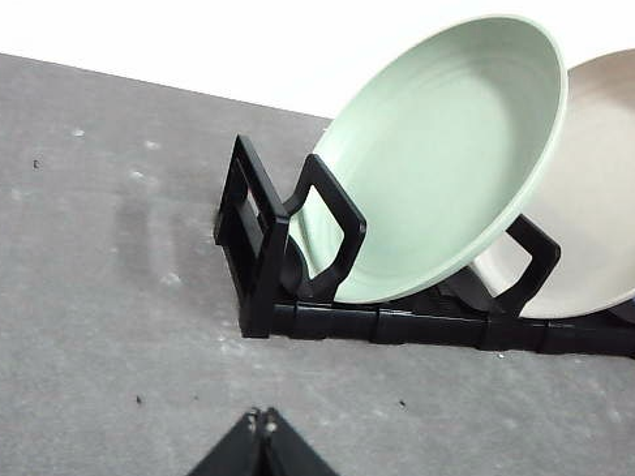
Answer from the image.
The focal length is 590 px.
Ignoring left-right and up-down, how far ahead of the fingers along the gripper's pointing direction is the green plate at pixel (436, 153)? That'd be 28.2 centimetres.
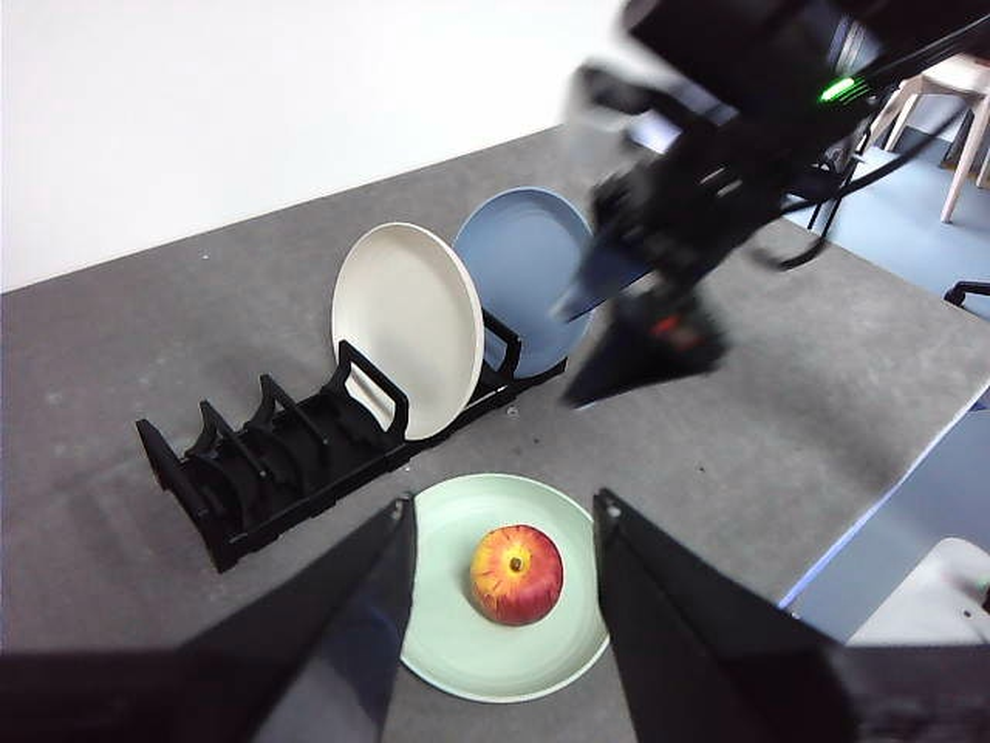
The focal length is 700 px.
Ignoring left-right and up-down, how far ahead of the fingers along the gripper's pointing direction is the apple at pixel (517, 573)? That'd be 31.5 centimetres.
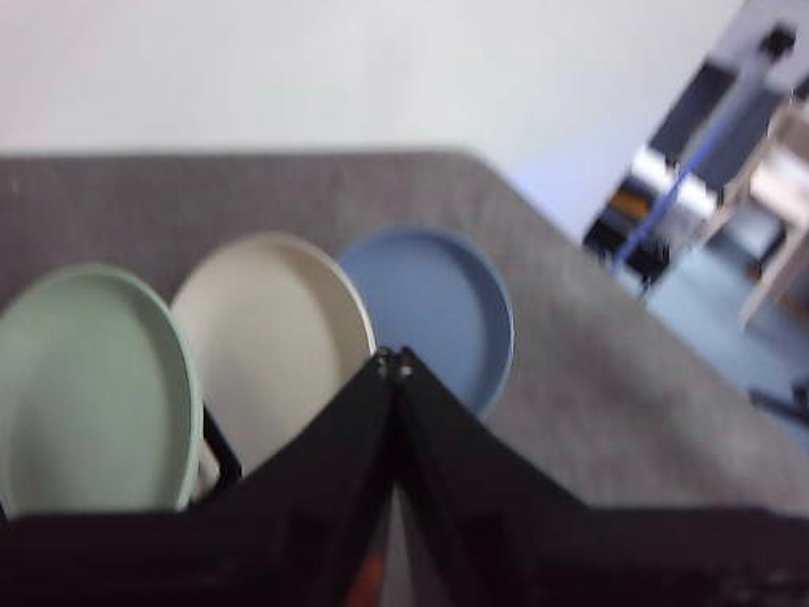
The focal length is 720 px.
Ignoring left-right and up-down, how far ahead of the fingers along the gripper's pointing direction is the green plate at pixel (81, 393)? That'd be 27.6 centimetres.
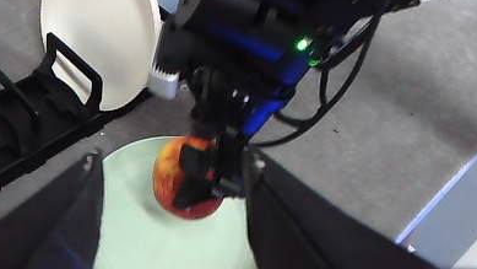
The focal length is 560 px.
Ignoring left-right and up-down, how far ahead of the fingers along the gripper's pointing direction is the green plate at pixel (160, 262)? That'd be 32.4 centimetres.
